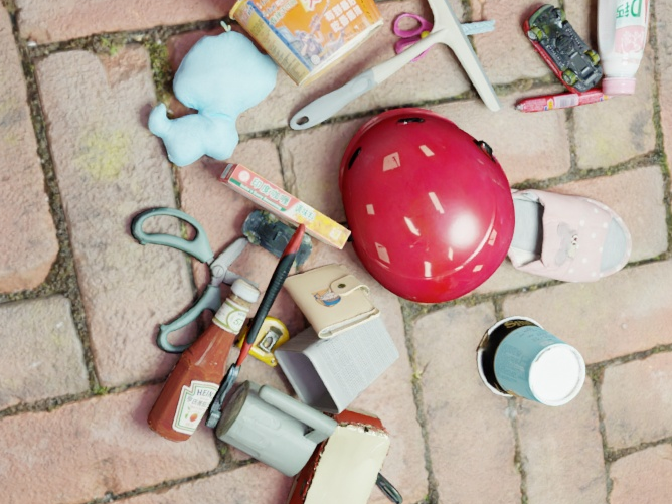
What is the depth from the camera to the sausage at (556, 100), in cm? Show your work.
Opposite edges: (514, 106), (606, 94)
Actual size across the line of sight ≈ 12.0 cm
Apparent size = √((606 - 514)² + (106 - 94)²) = 93 px
Focal length ≈ 920 px
Depth = focal length × actual size / apparent size = 920 × 12.0 / 93 = 118.7 cm
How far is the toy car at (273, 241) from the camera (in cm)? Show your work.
Opposite edges: (245, 219), (309, 256)
Actual size across the line of sight ≈ 8.9 cm
Apparent size = √((309 - 245)² + (256 - 219)²) = 74 px
Depth = focal length × actual size / apparent size = 920 × 8.9 / 74 = 110.6 cm
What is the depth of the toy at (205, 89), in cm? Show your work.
Opposite edges: (249, 39), (172, 163)
Actual size across the line of sight ≈ 16.9 cm
Apparent size = √((249 - 172)² + (163 - 39)²) = 146 px
Depth = focal length × actual size / apparent size = 920 × 16.9 / 146 = 106.5 cm
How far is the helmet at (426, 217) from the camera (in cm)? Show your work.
Opposite edges: (426, 108), (426, 303)
Actual size across the line of sight ≈ 22.9 cm
Apparent size = 303 - 108 = 195 px
Depth = focal length × actual size / apparent size = 920 × 22.9 / 195 = 108.0 cm
